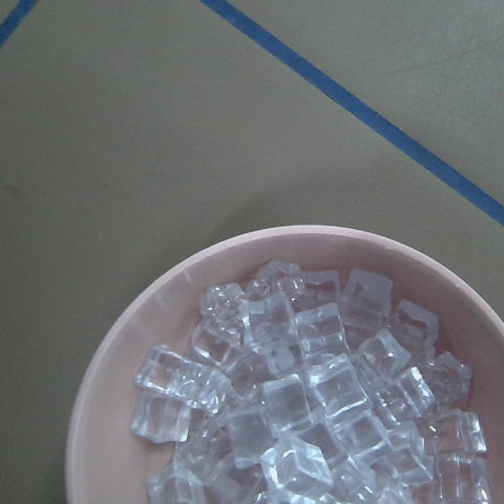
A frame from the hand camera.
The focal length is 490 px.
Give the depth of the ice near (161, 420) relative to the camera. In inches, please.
Approximately 9.9 in.

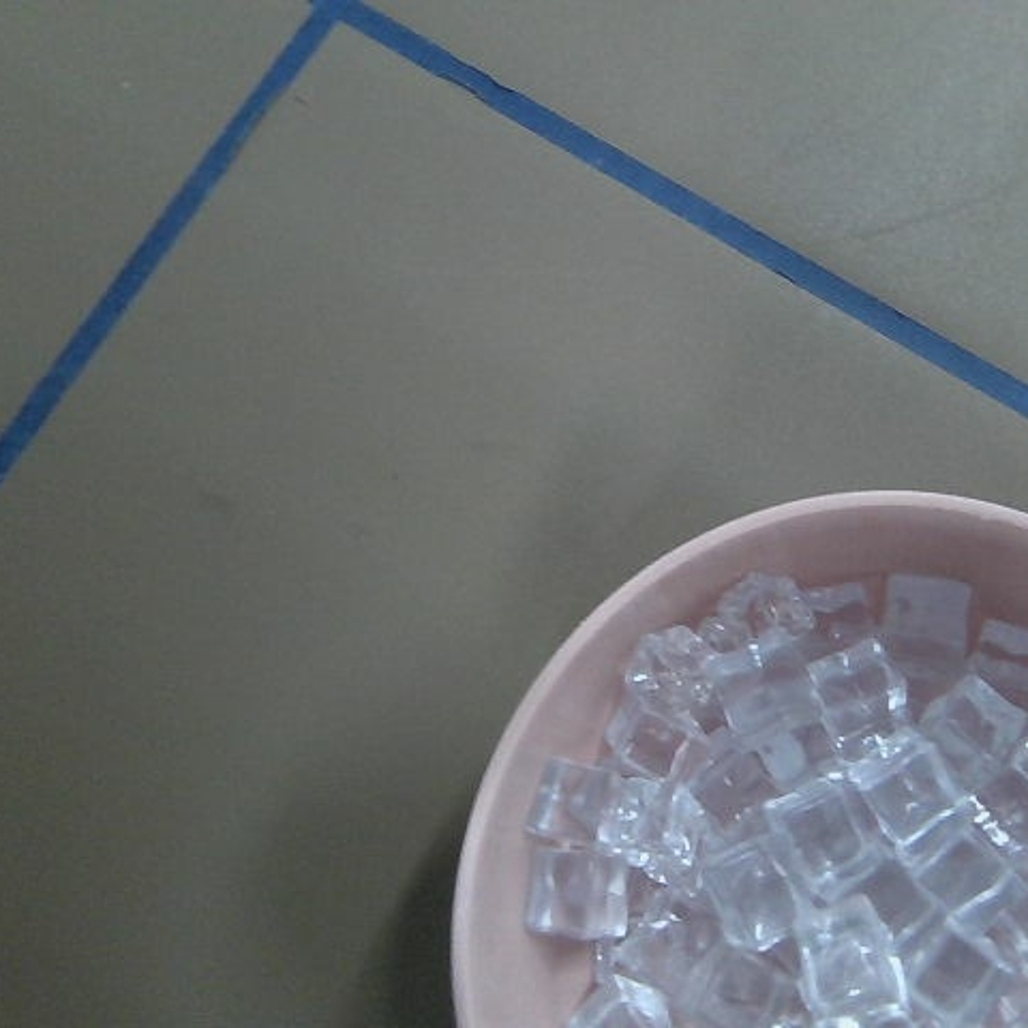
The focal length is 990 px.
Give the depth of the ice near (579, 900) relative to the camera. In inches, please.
Approximately 10.7 in.

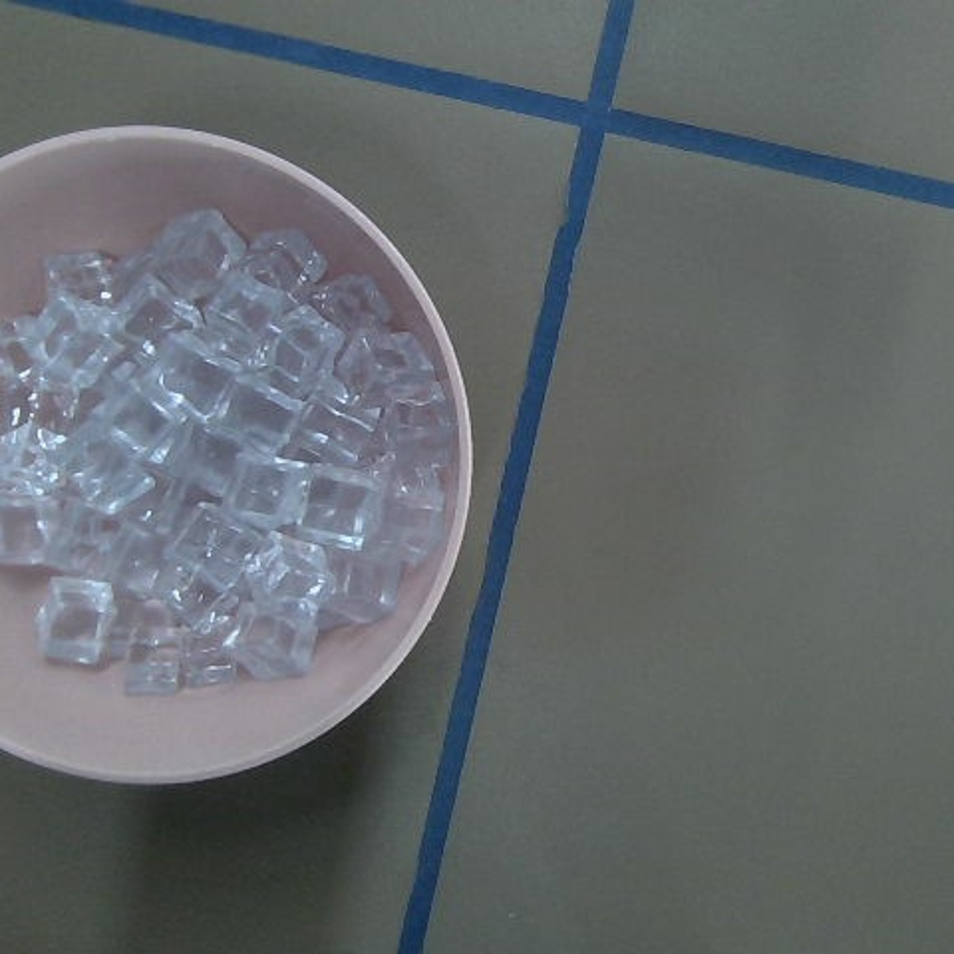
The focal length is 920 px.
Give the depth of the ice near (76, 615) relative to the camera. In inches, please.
Approximately 13.1 in.

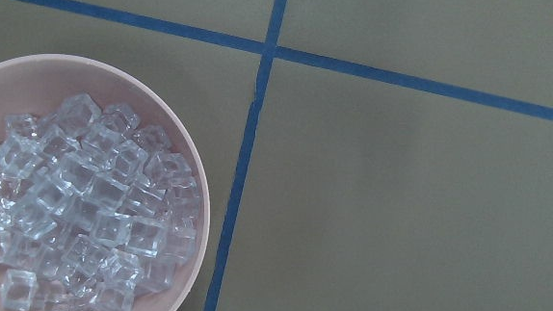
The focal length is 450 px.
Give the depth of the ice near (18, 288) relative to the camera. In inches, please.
Approximately 13.2 in.

